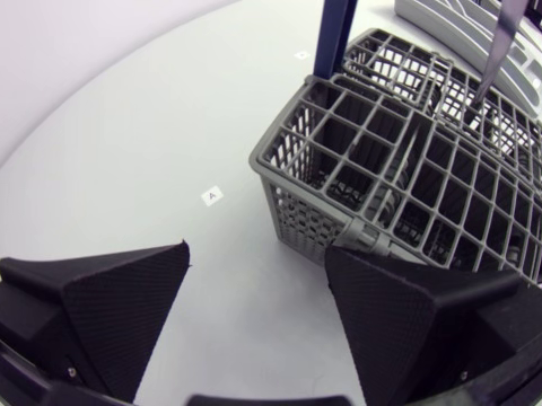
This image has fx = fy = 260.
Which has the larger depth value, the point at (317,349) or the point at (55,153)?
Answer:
The point at (55,153), by depth.
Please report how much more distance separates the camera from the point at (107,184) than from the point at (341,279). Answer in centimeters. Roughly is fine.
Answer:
Just about 16 cm.
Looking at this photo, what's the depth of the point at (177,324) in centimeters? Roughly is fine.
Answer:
About 19 cm.
